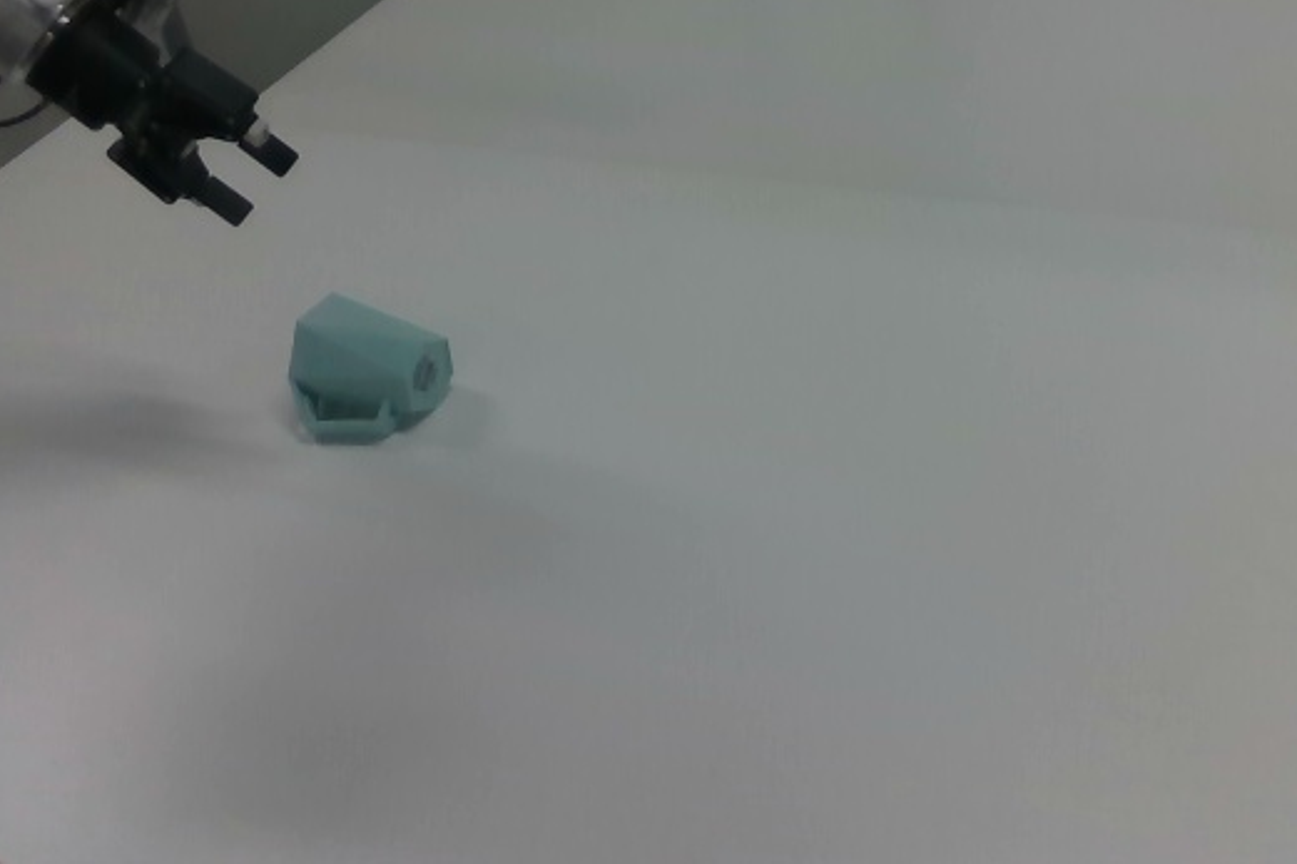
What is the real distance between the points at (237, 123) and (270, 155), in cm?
3.1
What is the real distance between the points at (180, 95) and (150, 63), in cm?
2.9
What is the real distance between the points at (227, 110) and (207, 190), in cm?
11.9
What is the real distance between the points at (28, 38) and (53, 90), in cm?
4.1
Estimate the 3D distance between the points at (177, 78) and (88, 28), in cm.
7.3
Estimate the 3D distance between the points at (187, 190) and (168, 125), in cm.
7.6
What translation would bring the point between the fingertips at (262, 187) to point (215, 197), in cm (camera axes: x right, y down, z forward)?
-4.1, 0.6, 2.3
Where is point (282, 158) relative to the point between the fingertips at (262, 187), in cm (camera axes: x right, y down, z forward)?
2.5, -1.9, -3.8
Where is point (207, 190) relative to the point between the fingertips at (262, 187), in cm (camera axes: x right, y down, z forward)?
-4.7, 0.1, 2.2
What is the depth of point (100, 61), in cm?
101.7
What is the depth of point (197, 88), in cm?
100.9
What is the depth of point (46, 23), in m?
0.999
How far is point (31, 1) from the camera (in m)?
0.996
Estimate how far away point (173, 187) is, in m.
1.117
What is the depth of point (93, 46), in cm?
101.6
